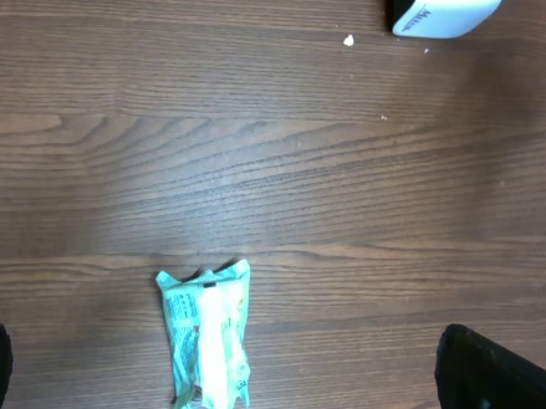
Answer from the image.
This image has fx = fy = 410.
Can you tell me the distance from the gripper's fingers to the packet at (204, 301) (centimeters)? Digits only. 23.9
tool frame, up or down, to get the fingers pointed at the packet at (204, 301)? down
